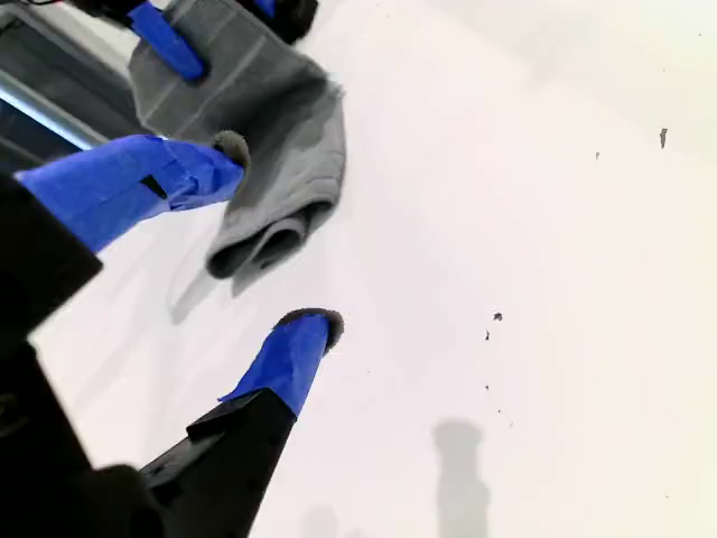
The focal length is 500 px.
The distance between the camera and pixel [616, 243] comes out to 0.174 m.
The camera sees pixel [697, 316] at a depth of 0.148 m.
distance from pixel [604, 257] to pixel [697, 316] is roughly 0.036 m
Out of pixel [643, 281] and pixel [547, 215], closest to the camera is pixel [643, 281].
From the camera's viewpoint, the farther of pixel [548, 388] and pixel [604, 35] is pixel [604, 35].
The estimated distance from pixel [643, 281] to pixel [547, 215] is 0.045 m.
